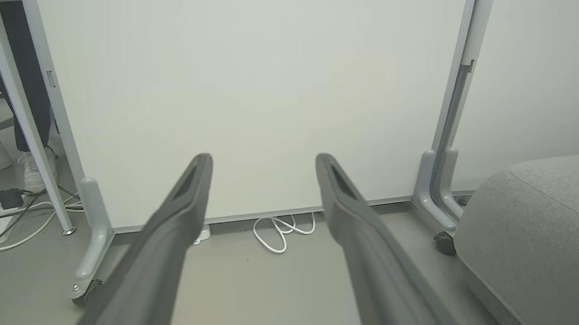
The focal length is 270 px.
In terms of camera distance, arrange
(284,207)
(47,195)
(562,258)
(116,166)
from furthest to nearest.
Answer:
1. (47,195)
2. (284,207)
3. (116,166)
4. (562,258)

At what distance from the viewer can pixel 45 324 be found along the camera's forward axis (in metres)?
0.57

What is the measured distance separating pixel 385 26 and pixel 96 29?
2.124 feet

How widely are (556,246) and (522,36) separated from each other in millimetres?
597

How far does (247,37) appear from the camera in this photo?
1.931 feet

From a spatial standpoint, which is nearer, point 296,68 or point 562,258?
point 562,258

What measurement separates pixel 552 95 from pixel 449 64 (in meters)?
0.41

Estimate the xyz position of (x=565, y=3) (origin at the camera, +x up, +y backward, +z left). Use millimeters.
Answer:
(430, -707, -751)

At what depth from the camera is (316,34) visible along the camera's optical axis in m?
0.62

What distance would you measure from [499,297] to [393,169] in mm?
396

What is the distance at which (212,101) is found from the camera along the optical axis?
63.8 centimetres

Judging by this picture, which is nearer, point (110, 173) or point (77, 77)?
point (77, 77)

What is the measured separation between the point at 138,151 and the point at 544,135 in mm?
1247

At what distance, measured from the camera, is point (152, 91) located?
0.60 meters

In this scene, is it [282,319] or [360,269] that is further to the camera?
[282,319]

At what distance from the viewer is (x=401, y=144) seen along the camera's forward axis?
812 mm

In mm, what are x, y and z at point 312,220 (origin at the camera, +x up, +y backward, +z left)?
(-187, -909, -77)

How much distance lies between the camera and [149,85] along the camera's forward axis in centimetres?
59.1

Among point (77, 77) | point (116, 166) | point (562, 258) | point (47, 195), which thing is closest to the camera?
point (562, 258)

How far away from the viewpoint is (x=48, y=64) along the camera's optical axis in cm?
52.7

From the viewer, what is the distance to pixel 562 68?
80.5 cm

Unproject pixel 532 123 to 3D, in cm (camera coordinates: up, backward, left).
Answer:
(12.4, -88.1, -77.4)

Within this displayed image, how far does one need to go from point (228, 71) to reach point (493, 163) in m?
0.90
